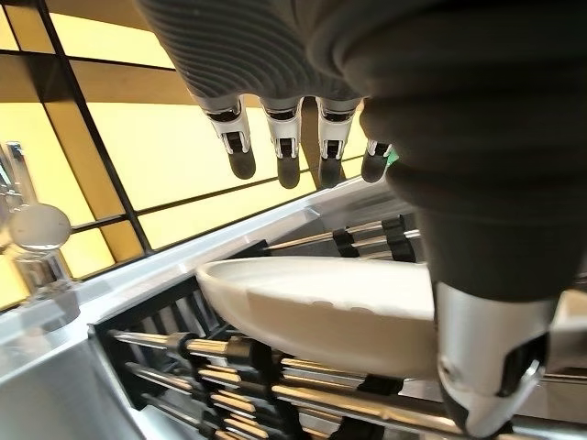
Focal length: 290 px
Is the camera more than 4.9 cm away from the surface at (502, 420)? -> yes
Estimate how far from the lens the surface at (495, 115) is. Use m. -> 0.047
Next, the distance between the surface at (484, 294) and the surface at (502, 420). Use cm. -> 3.6
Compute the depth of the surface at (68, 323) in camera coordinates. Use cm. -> 25.1
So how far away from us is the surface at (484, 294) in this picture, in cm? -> 6.2
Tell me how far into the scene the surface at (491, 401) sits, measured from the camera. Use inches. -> 2.7
